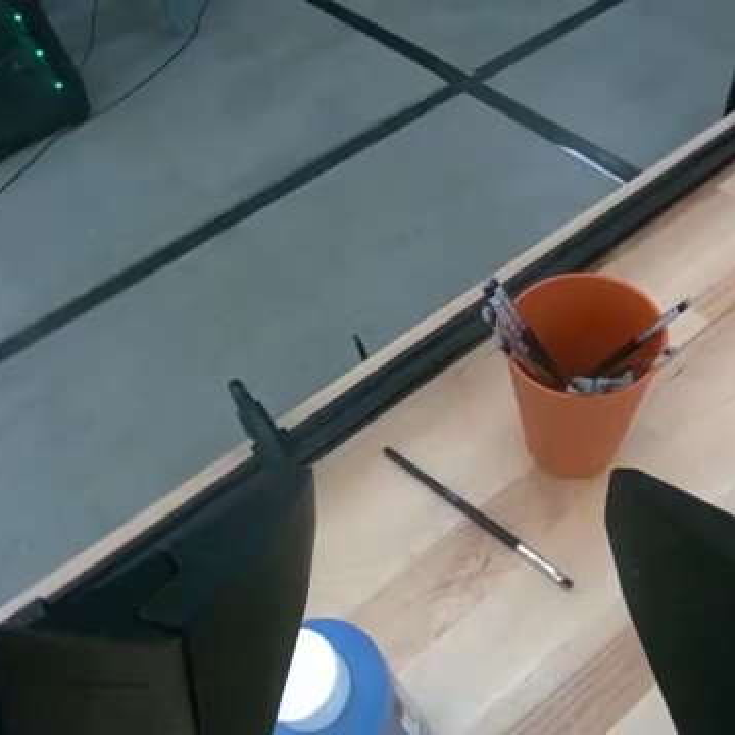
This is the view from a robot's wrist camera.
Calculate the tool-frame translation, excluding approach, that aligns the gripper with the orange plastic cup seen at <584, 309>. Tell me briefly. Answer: You'd move 3.3in to the right and 1.4in down.
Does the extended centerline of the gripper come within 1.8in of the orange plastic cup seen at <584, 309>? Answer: No.
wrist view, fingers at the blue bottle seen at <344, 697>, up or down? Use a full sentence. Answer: It has to go down to point at the blue bottle seen at <344, 697>.
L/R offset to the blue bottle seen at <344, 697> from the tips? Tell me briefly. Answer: For the blue bottle seen at <344, 697>: 1.3in to the left.
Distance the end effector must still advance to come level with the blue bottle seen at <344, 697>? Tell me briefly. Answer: 2.6in in the pointing direction.
